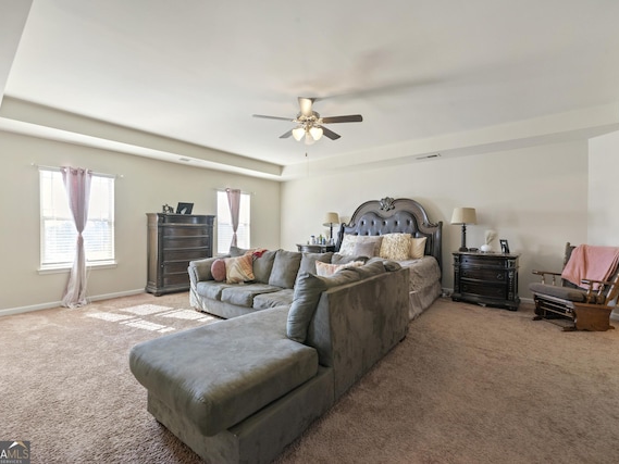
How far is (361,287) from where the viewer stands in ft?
7.56

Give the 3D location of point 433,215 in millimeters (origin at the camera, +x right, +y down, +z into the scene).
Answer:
(2301, -303, 5462)

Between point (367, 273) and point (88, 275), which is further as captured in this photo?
point (88, 275)

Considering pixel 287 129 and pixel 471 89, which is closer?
pixel 471 89

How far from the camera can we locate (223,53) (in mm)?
2571

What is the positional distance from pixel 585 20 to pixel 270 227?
21.4ft

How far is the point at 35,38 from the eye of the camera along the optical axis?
2.35 metres

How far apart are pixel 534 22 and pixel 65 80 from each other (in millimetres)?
4269

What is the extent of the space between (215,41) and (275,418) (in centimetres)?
274

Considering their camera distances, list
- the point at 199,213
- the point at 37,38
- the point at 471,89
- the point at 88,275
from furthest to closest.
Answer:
the point at 199,213, the point at 88,275, the point at 471,89, the point at 37,38

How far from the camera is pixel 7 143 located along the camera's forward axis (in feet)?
13.1

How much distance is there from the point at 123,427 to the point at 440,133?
5.09 metres

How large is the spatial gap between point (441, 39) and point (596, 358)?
3166mm

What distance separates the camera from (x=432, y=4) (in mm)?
2006

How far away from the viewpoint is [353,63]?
2.71 metres

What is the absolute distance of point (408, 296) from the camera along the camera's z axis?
3.24 meters

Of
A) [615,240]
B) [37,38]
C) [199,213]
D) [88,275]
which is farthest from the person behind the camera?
[199,213]

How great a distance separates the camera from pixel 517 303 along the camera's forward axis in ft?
14.0

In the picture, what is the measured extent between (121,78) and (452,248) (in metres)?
5.40

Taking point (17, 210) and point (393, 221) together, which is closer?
point (17, 210)

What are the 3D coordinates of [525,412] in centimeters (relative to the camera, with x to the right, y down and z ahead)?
(142, 119, 194)

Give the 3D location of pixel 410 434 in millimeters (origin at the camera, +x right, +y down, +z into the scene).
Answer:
(594, 1190, 1730)

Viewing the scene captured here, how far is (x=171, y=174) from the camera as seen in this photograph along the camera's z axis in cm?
576
